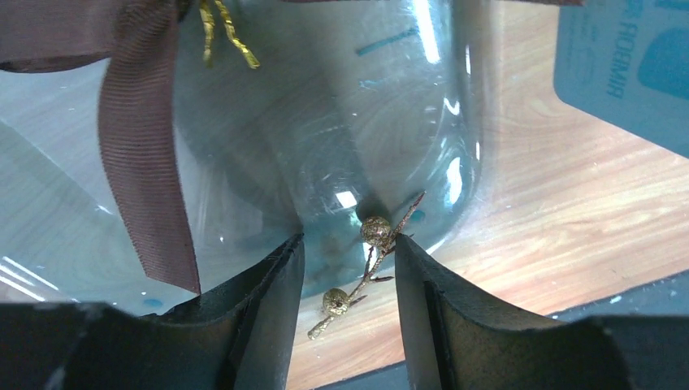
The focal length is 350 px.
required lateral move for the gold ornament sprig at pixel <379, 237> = Right
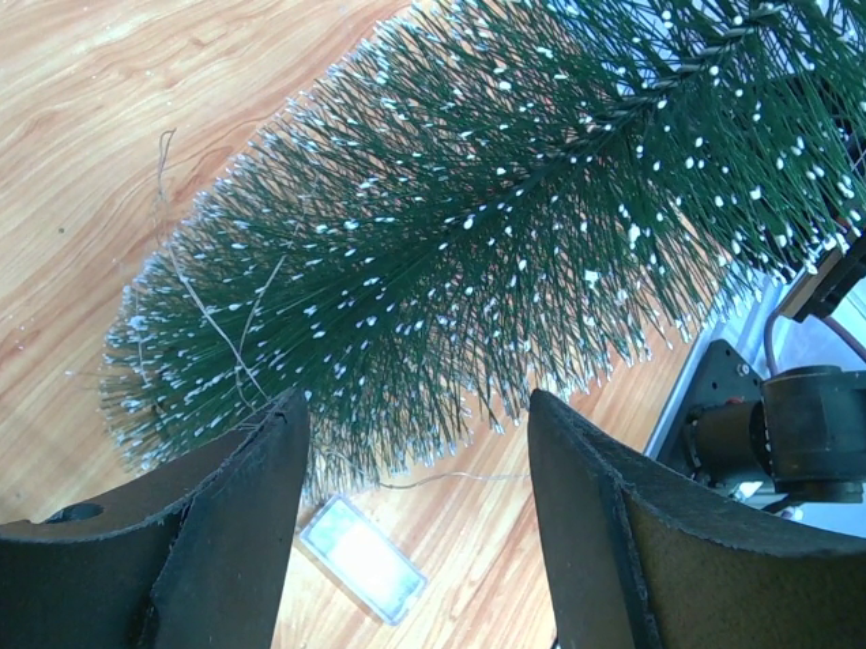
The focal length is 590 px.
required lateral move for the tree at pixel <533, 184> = Right
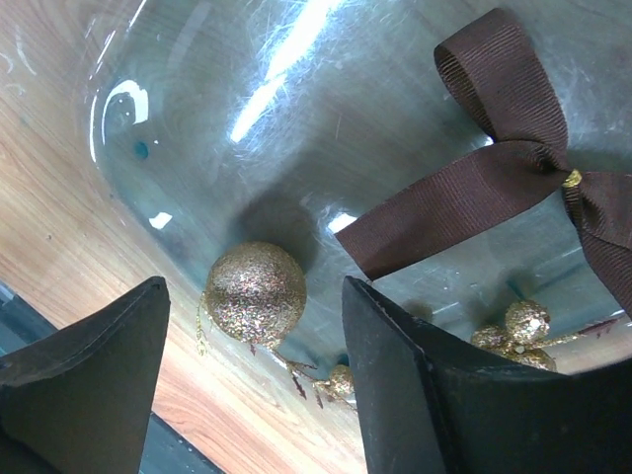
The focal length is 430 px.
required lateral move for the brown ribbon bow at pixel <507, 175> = Right
